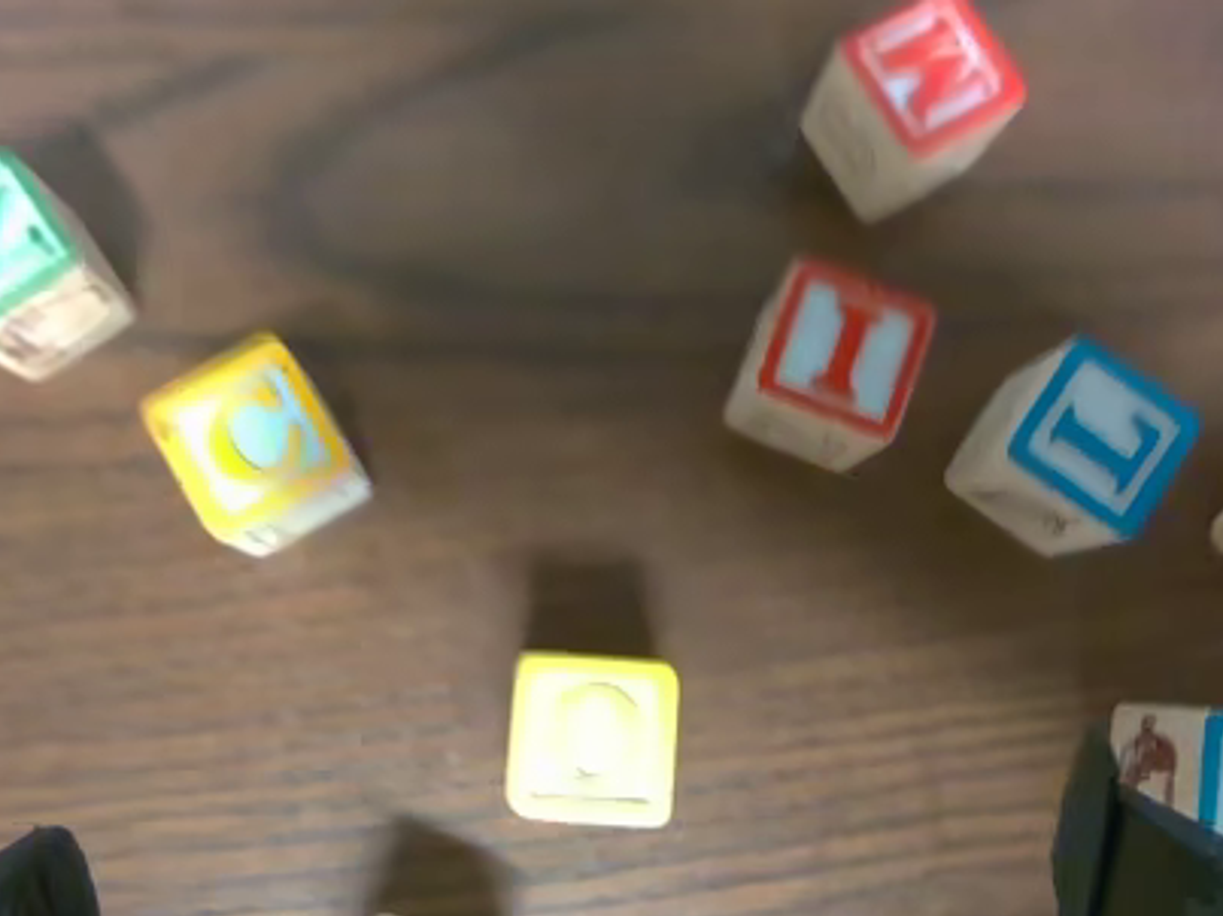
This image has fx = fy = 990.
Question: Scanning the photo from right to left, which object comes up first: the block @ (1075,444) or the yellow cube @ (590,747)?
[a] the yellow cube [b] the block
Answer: b

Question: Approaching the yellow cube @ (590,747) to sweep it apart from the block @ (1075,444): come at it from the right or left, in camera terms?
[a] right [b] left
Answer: a

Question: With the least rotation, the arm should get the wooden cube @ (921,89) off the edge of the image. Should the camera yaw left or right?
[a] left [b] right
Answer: a

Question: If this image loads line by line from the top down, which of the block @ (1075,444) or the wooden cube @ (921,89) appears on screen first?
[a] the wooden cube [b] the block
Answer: a

